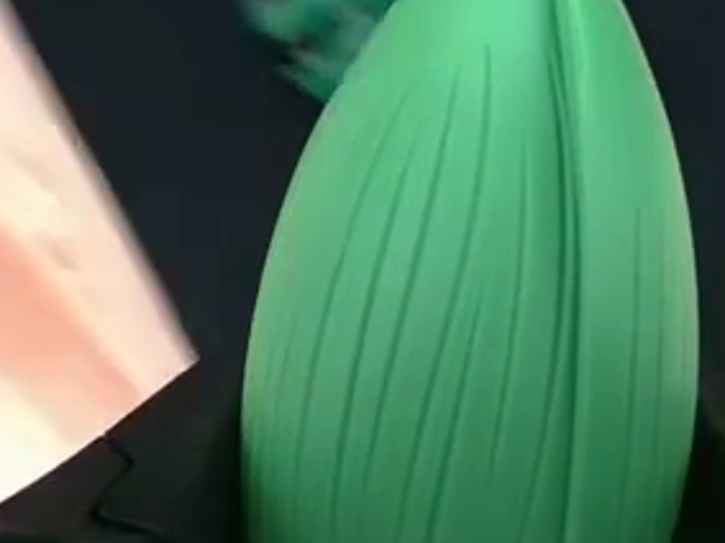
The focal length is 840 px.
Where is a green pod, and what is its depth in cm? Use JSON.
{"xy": [472, 385], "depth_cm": 7.2}
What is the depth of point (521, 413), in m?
0.072
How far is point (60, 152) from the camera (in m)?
0.203
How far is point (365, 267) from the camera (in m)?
0.074
